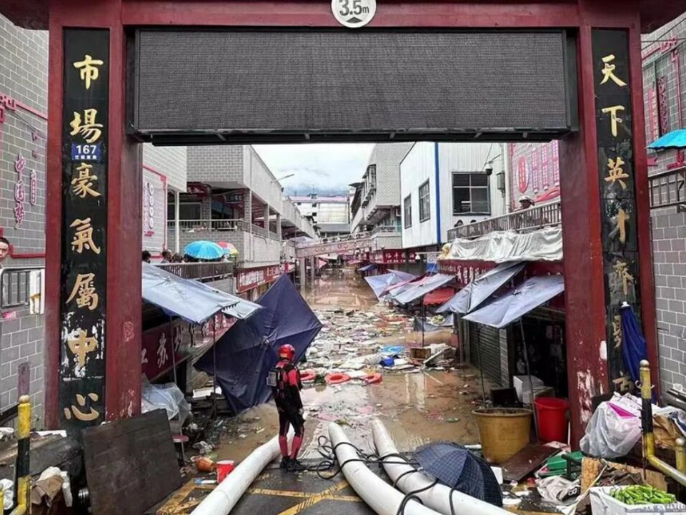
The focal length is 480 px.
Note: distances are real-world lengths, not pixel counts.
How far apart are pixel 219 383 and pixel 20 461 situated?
605 centimetres

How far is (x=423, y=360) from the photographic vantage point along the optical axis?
1600 centimetres

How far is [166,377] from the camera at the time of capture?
1056cm

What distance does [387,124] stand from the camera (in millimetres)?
6325

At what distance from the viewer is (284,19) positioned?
20.9ft

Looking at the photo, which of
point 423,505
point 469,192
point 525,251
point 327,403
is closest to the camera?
point 423,505

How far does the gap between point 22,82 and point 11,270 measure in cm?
320

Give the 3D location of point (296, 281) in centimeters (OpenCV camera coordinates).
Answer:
(-507, 267, 5349)

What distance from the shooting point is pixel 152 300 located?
8.02m

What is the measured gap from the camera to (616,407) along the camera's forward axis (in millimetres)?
5244

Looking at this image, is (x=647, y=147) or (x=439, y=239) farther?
(x=439, y=239)

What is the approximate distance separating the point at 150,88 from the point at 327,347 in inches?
549

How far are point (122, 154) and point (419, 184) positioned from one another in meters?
23.6

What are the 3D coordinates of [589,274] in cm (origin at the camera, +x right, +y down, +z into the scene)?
(327, 22, 615)

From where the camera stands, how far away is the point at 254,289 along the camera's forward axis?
25084 millimetres

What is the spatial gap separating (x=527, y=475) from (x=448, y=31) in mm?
6214

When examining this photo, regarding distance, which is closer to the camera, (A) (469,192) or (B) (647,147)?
(B) (647,147)

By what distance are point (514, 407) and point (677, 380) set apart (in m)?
4.24

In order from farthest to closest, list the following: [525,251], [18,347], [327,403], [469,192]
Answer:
[469,192] > [327,403] > [525,251] > [18,347]

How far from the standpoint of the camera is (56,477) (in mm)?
4957

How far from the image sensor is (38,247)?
7981 mm

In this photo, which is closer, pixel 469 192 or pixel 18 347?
pixel 18 347

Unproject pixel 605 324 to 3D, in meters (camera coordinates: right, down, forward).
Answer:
(3.43, 0.87, 6.05)
